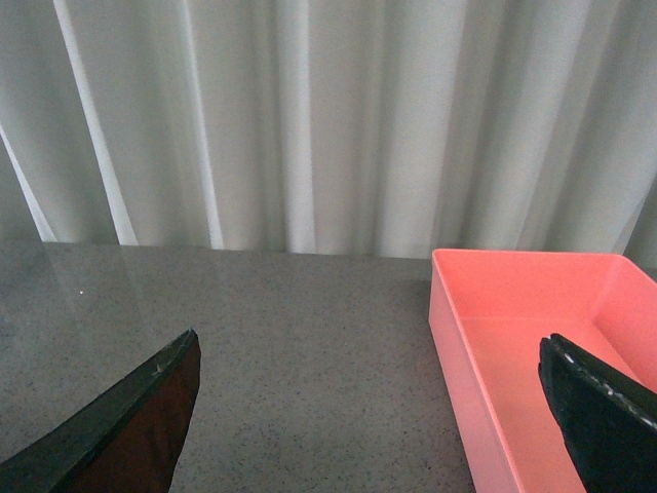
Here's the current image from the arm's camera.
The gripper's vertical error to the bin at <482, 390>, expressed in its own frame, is 6.9 inches down.
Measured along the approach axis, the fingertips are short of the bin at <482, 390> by 5.5 inches.
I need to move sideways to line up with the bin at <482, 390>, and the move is 4.3 inches to the right.
